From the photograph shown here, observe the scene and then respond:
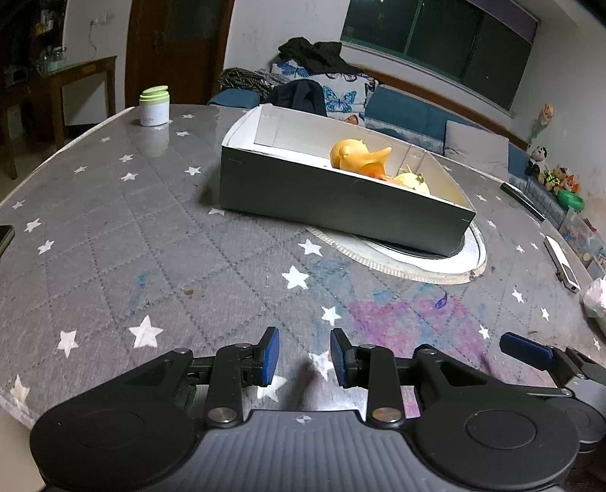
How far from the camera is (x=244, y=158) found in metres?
0.246

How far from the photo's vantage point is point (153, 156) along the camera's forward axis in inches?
14.18

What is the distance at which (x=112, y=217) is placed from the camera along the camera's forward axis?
0.251 meters

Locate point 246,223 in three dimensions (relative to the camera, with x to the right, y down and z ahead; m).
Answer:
(-0.060, -0.044, 0.283)

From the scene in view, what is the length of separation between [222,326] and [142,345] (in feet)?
0.202

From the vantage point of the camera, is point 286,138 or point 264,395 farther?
point 286,138

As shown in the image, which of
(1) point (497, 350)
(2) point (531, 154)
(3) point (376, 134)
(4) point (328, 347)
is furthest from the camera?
(2) point (531, 154)

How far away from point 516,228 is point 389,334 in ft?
1.515

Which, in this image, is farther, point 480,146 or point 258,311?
point 480,146

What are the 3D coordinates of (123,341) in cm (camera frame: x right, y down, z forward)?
(-12.9, 5.4, 16.5)

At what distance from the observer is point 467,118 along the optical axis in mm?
2013

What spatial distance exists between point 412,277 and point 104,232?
0.322 meters

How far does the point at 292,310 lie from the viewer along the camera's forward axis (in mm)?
218

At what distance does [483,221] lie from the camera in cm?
42.7

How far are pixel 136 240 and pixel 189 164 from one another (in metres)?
0.169

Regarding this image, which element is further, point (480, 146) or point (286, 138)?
point (480, 146)

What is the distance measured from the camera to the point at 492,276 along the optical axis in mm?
314

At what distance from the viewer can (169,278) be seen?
0.213 meters

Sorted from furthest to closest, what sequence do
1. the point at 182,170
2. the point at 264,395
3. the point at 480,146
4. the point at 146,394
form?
the point at 480,146
the point at 182,170
the point at 264,395
the point at 146,394

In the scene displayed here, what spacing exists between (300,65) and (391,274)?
1727 mm

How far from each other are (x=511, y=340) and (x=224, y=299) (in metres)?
0.246

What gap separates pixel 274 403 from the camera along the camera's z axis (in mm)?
163

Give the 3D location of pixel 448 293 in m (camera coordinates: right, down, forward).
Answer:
(0.153, 0.029, 0.271)
